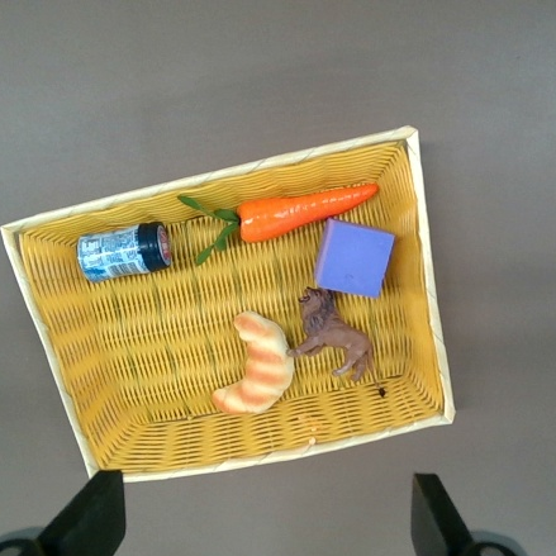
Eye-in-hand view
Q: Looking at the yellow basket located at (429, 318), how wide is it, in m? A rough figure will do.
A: ~0.39 m.
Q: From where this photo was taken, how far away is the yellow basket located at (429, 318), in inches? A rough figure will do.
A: ~18 in.
